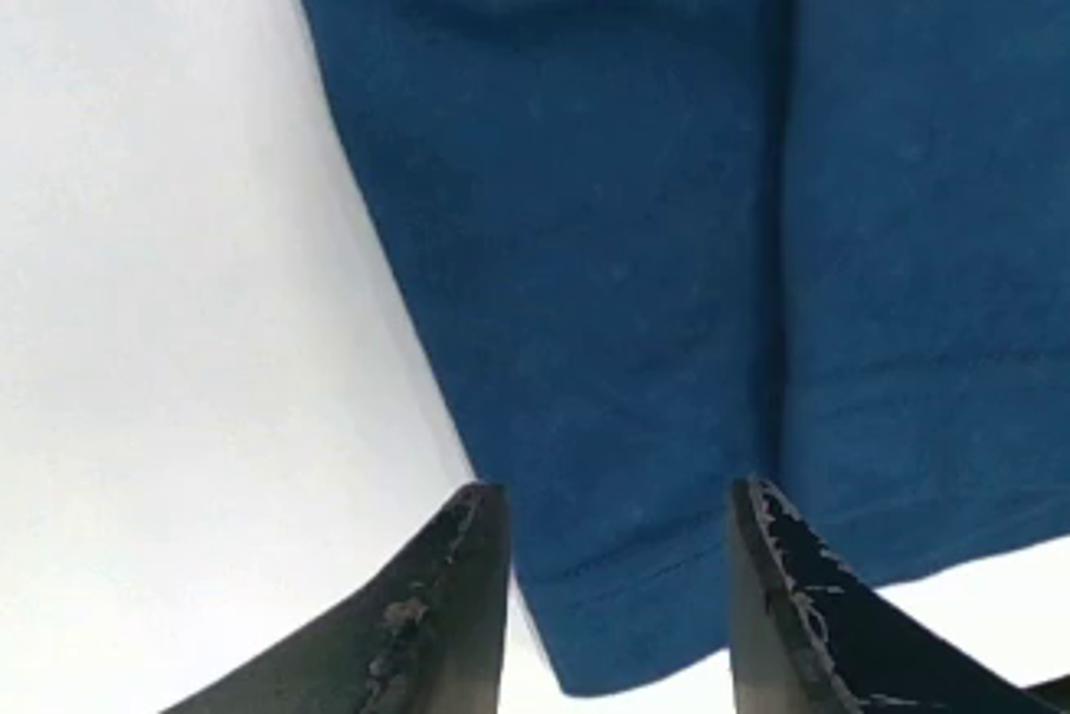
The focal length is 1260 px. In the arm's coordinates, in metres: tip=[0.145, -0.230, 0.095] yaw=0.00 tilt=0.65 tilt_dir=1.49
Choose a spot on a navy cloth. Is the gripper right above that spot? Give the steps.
Navy cloth: pixel (865, 1)
Spot straight below the gripper: (582, 357)
Offset right in the image ≈ 0.047 m
Offset up in the image ≈ 0.060 m
Image right, in the arm's axes = (cos(yaw), sin(yaw)) = (cos(0.00), sin(0.00)) = (1.000, 0.000)
Image up, in the arm's axes = (-sin(yaw), cos(yaw)) = (0.000, 1.000)
Move = offset right × image right + offset up × image up = 0.047 × (1.000, 0.000) + 0.060 × (0.000, 1.000) = (0.047, 0.060) m
New position = tip + move = (0.145, -0.230) + (0.047, 0.060) = (0.192, -0.170) m
Distance to move = √(0.047² + 0.060²) = 0.076 m
Lined up (within 0.02 m)? 0.076 ≥ 0.02, so no
